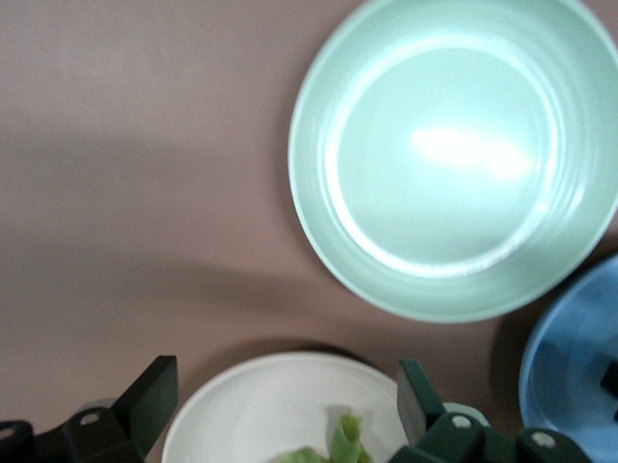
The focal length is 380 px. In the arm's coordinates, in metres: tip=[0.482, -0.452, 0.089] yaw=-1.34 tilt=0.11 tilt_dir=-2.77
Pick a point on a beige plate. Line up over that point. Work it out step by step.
Beige plate: at (242, 410)
Going straight down, the gripper lands at: (294, 299)
Error right in the image: about -0.040 m
Error up in the image: about -0.084 m
Image right, in the arm's axes = (cos(yaw), sin(yaw)) = (cos(-1.34), sin(-1.34)) = (0.229, -0.973)
Image up, in the arm's axes = (-sin(yaw), cos(yaw)) = (0.973, 0.229)
Move = error right * image right + error up * image up = -0.040 * (0.229, -0.973) + (-0.084) * (0.973, 0.229) = (-0.091, 0.020) m
Goal = tip + move = (0.482, -0.452) + (-0.091, 0.020) = (0.391, -0.432) m
Distance to move = sqrt((-0.091)^2 + 0.020^2) = 0.093 m
Lined up before moving (within 0.02 m)? 0.093 >= 0.02, so no
